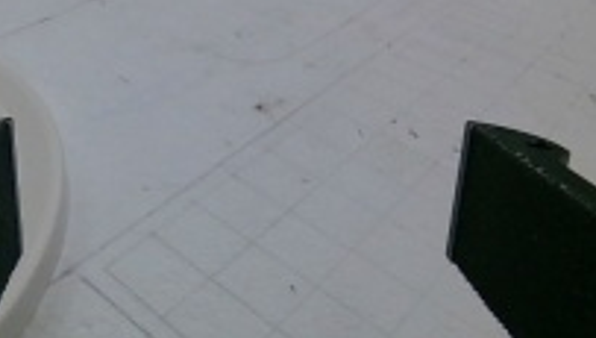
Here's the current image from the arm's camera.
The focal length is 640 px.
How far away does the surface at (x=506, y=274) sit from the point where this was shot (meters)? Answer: 0.098 meters
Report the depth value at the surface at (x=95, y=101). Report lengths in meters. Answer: 0.240 meters
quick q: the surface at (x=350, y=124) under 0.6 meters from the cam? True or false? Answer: true
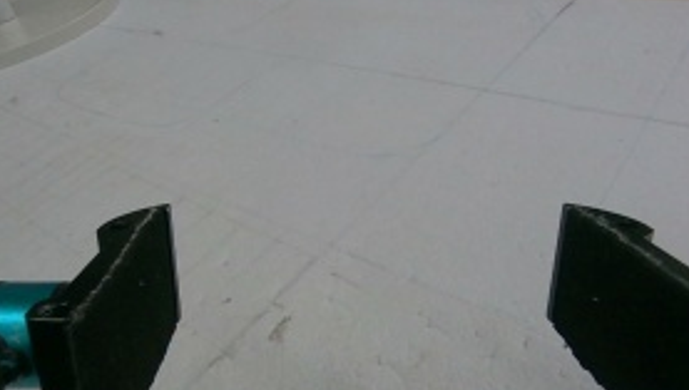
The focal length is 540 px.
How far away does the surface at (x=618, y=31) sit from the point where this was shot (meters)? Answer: 0.297 meters
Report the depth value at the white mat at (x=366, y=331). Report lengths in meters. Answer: 0.164 meters
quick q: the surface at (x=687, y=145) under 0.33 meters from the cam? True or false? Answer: true
